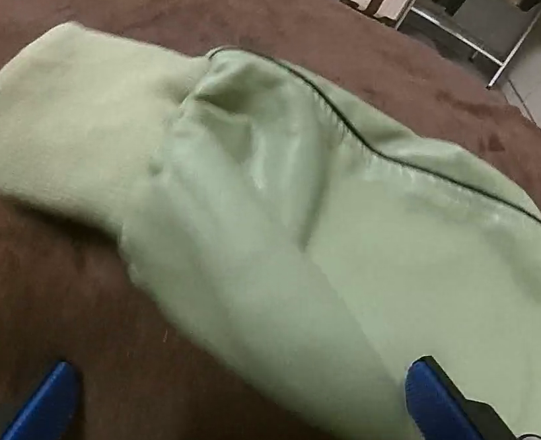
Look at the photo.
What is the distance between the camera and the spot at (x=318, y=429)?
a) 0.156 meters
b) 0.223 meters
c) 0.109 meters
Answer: c)
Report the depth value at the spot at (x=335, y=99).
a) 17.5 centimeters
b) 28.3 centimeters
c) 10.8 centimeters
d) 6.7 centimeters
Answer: a)
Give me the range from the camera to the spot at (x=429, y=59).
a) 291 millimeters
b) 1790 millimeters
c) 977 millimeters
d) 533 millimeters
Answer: a)
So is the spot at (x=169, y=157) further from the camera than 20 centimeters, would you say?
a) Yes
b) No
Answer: b)
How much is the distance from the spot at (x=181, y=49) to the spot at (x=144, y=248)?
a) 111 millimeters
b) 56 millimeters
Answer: a)
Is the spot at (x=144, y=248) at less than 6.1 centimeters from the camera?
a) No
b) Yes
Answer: a)
